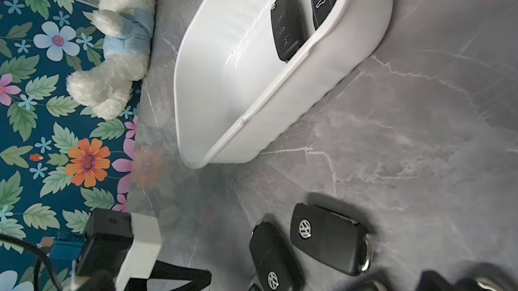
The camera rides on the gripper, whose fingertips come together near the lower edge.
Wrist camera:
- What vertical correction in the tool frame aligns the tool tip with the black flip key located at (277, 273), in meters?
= down 0.127
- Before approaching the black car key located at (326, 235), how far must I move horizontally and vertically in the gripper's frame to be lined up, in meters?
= right 0.048, down 0.079
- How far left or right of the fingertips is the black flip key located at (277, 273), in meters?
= right 0.016
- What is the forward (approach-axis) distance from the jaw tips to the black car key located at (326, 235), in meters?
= 0.094
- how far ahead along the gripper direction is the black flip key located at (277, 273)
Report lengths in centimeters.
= 10.3
